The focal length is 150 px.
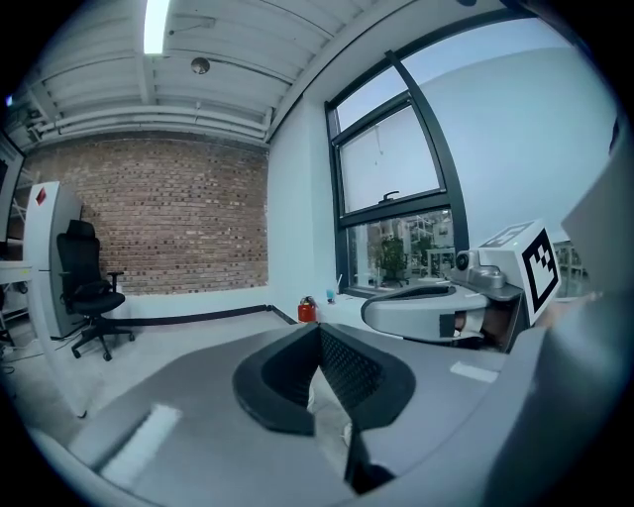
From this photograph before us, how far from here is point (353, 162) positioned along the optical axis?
1257mm

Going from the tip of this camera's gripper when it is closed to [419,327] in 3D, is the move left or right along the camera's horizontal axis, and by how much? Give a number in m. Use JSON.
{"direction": "right", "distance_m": 0.075}

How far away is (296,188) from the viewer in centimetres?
140.3

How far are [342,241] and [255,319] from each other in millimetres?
1418

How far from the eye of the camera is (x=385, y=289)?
3.512 ft

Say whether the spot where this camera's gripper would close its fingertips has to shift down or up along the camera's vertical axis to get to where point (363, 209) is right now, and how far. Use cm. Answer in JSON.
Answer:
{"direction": "up", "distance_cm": 38.5}

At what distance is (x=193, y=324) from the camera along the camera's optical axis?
1.38m

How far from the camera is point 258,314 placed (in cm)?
186.0

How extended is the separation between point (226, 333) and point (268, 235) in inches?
53.01

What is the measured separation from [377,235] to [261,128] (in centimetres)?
208.2

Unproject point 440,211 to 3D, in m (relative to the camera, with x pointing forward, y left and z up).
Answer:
(0.742, -0.750, 0.241)

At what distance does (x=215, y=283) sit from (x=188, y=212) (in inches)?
38.14

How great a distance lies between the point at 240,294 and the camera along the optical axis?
1.84 m

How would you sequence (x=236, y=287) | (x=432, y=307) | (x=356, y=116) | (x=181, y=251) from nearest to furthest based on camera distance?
1. (x=432, y=307)
2. (x=356, y=116)
3. (x=181, y=251)
4. (x=236, y=287)

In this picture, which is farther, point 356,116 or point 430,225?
point 356,116

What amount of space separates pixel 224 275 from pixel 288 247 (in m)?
1.00

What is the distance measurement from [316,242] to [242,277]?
128.5cm

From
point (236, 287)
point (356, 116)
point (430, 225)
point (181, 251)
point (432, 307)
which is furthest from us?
point (236, 287)

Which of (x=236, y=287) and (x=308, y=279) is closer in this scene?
(x=308, y=279)

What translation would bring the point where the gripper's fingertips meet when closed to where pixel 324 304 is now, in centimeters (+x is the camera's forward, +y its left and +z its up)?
(98.8, -5.1, -35.4)

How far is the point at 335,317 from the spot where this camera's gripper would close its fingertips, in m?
1.00

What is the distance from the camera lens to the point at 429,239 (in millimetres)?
819

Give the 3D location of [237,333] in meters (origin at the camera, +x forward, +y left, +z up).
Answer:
(1.324, 0.818, -0.850)

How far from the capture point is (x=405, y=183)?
901mm

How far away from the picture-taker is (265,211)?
2133mm

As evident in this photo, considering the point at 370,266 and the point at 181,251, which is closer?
the point at 370,266

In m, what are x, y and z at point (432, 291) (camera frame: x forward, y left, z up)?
(0.137, -0.126, -0.045)
